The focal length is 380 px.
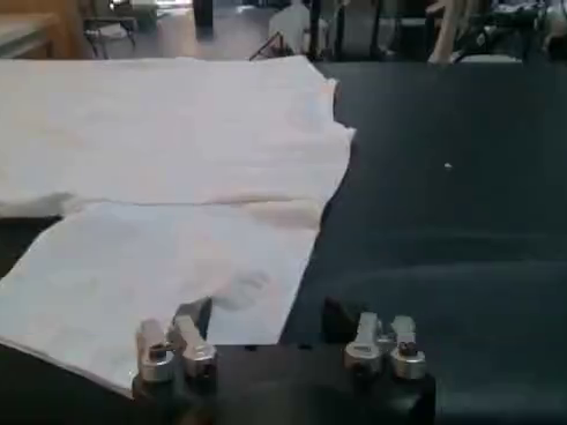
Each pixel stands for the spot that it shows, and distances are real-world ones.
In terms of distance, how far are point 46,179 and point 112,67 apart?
34.5 cm

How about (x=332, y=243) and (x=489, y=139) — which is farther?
(x=489, y=139)

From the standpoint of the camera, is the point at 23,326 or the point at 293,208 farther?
the point at 293,208

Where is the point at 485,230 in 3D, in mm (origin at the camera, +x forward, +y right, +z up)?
(290, 149, -13)

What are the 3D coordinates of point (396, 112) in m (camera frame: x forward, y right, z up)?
(0.456, 0.132, 0.117)

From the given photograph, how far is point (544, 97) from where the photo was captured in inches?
19.55

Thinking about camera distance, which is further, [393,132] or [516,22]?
[516,22]

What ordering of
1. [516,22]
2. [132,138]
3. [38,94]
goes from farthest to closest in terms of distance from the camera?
[516,22] > [38,94] > [132,138]

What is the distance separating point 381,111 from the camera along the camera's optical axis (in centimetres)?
45.9

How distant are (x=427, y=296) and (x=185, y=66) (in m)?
0.502

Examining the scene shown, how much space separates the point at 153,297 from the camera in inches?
8.67

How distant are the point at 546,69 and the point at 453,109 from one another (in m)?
0.233

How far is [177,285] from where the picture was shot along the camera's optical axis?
22.8 centimetres

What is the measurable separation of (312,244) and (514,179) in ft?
0.673

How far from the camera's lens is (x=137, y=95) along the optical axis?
48.7cm

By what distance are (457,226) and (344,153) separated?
0.126 meters

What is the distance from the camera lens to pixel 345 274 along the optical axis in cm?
25.0

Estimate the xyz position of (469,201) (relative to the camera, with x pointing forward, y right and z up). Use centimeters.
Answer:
(31.8, 15.0, 0.9)

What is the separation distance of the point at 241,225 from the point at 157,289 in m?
0.079

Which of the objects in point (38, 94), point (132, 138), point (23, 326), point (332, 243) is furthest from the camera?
point (38, 94)

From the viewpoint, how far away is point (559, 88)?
1.714 ft

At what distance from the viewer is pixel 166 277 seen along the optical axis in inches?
9.15

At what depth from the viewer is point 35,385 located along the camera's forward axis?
17.7cm
